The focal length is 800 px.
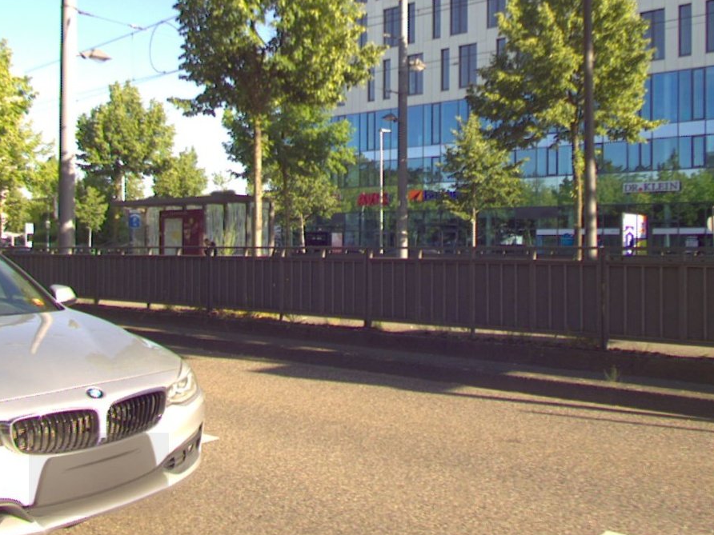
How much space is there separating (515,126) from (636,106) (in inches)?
124

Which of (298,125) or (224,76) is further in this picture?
(298,125)

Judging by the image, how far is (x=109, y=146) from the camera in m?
31.7

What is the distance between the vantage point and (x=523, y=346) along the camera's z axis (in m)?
8.10

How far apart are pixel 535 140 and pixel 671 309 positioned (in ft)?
47.2

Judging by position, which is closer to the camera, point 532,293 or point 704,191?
point 532,293

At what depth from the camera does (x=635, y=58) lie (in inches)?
766

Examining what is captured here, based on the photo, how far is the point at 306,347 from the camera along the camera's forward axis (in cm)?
935

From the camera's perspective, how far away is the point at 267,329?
10.3 m

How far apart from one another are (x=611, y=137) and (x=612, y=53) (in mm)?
2207

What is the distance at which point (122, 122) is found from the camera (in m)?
31.2

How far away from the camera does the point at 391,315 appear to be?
30.2ft

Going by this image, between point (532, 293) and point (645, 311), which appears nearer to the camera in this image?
point (645, 311)

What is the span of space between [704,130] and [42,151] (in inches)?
1346

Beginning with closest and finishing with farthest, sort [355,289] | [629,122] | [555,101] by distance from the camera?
[355,289]
[629,122]
[555,101]

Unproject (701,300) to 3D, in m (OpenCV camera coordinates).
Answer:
(3.01, 0.27, 7.19)

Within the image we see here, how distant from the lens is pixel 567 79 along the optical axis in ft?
62.0

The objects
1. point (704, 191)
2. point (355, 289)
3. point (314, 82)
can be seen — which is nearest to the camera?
point (355, 289)

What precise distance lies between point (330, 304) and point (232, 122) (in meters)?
17.0

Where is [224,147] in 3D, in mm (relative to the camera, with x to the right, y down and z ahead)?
(-4462, -3942, 26539)

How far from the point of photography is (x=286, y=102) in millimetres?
11773

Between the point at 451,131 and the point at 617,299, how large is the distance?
28305 millimetres

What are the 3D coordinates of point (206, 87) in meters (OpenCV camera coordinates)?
(-2.32, -2.69, 12.08)
